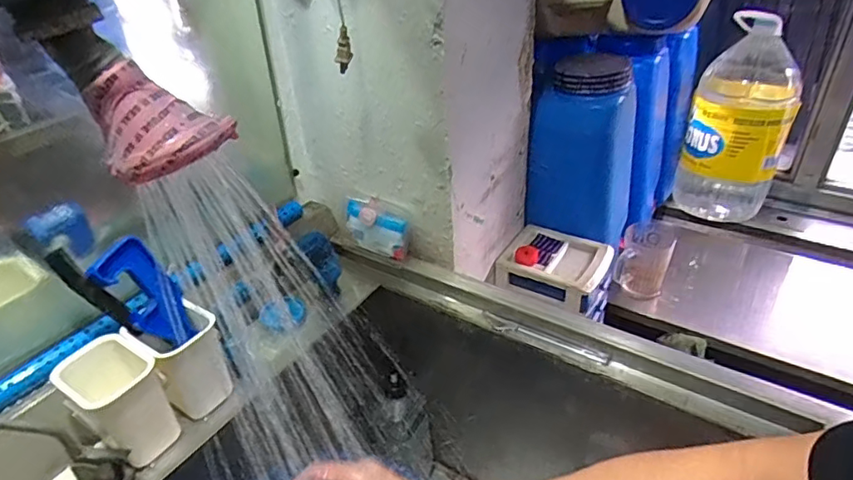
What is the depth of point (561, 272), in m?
0.905
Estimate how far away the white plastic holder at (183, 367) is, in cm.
61.2
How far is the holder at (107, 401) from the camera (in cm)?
56.5
